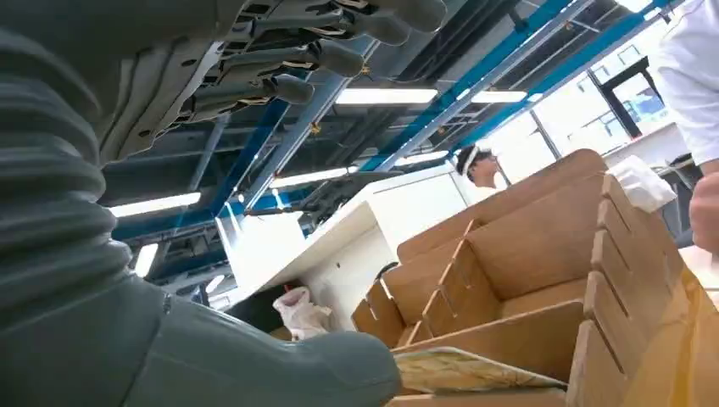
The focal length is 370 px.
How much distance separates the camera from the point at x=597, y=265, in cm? 13.9 centimeters
